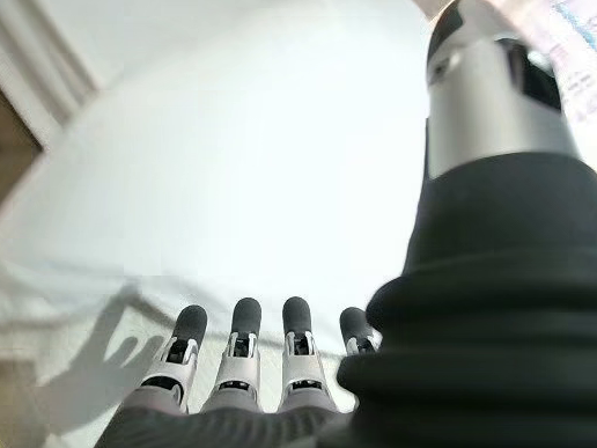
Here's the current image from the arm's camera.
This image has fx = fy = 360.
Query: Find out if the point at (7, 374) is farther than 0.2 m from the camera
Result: Yes
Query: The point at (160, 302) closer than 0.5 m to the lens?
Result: Yes
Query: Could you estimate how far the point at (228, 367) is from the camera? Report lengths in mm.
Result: 125 mm
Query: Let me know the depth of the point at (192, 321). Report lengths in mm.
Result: 146 mm
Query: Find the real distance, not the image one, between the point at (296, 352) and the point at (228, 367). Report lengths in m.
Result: 0.03 m
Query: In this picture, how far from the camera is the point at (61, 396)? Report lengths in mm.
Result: 298 mm
